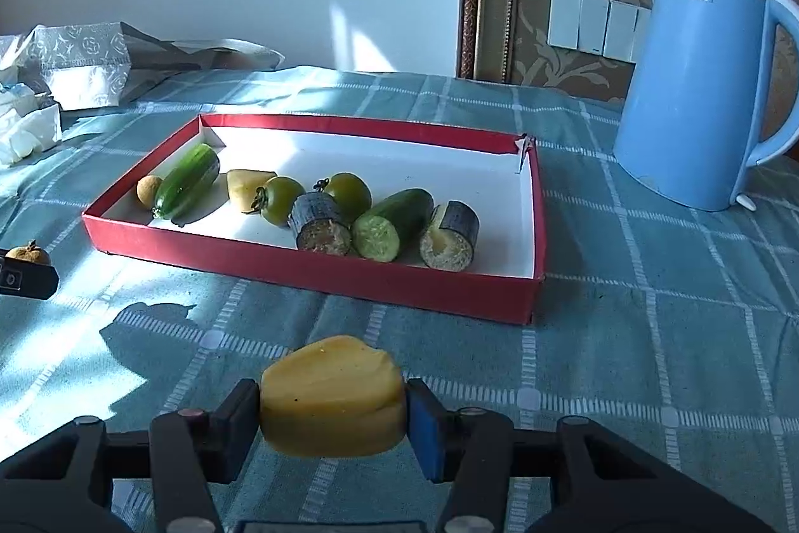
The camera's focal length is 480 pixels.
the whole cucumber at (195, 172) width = 33 millimeters
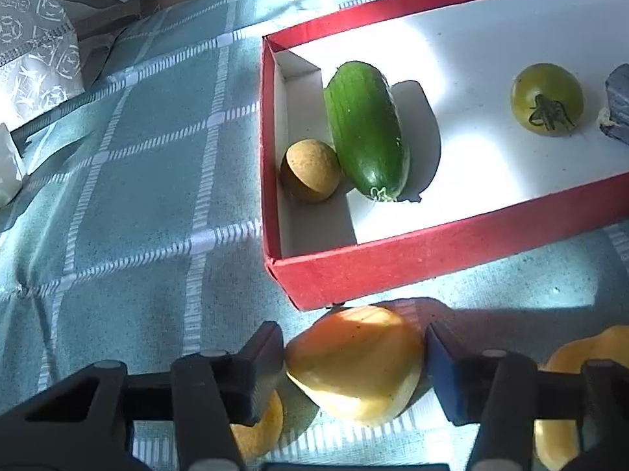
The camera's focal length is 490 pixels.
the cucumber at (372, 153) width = 29 millimeters
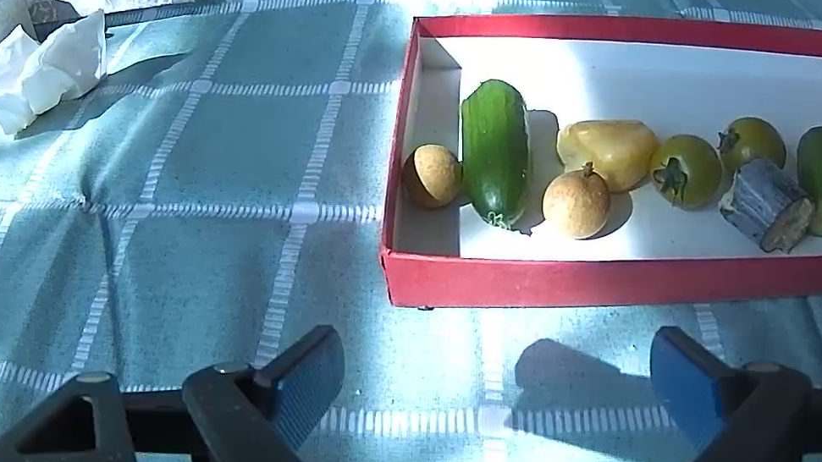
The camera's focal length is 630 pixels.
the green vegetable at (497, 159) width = 30 millimeters
